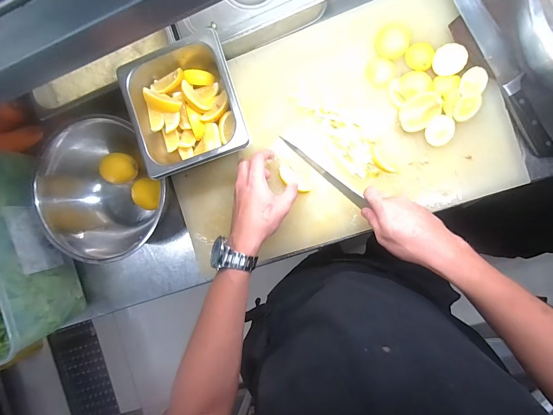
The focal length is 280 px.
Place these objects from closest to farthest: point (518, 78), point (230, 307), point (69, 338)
1. point (230, 307)
2. point (518, 78)
3. point (69, 338)

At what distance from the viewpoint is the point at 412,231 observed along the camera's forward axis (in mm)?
347

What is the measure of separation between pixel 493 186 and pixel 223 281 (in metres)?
0.43

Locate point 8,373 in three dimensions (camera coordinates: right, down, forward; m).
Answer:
(-1.430, 0.883, 1.506)

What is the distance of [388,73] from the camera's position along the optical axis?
455 millimetres

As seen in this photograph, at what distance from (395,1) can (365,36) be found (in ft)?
0.21

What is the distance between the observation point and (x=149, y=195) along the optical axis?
1.577ft

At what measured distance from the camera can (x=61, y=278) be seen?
1.733ft

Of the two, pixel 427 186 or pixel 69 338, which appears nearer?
pixel 427 186

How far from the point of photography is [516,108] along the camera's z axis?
42.2 cm

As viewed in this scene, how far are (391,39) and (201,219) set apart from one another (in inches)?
17.22

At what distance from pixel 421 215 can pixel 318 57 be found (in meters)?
0.31

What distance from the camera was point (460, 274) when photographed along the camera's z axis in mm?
317

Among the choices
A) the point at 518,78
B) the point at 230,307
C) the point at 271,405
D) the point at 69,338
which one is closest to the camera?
the point at 271,405

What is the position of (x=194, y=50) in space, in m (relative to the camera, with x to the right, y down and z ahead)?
(-0.126, -0.240, 0.431)

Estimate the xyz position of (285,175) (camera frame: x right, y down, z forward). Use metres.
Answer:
(0.015, -0.053, 0.472)

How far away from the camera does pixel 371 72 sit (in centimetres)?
46.3

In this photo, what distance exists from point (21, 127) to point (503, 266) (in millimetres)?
1985

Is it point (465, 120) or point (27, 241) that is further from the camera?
point (27, 241)

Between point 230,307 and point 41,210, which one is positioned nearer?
point 230,307

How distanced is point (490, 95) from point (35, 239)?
77.8 cm

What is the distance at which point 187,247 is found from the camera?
53.0cm

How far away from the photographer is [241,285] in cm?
37.3
